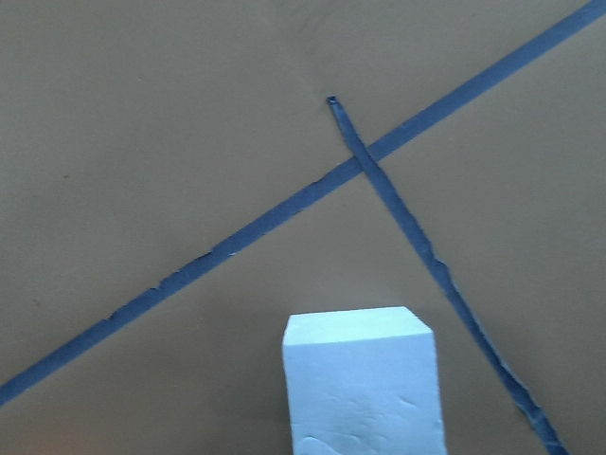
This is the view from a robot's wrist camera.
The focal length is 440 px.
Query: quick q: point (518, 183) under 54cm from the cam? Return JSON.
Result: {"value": true}
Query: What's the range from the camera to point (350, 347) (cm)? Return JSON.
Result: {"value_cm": 17.9}
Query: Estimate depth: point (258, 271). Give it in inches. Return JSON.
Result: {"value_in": 9.4}
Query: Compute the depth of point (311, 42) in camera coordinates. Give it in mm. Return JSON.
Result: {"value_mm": 238}
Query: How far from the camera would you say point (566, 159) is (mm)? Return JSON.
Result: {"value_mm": 233}
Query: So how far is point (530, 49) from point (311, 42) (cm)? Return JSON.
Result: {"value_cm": 11.7}
